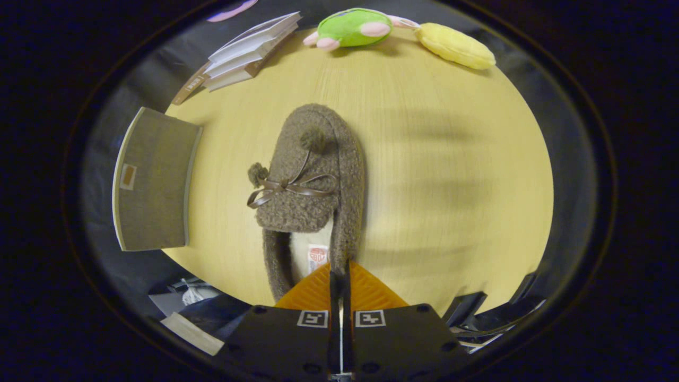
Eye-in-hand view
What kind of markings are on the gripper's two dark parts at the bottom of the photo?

They carry square black-and-white marker patterns.

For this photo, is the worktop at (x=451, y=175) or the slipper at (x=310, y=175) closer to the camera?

slipper

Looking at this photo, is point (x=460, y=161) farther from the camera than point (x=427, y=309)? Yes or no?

yes

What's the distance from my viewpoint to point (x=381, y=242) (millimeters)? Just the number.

181

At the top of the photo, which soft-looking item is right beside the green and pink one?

A yellow, elongated item

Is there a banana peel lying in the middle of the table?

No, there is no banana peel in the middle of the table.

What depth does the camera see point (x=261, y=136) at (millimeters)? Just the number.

223

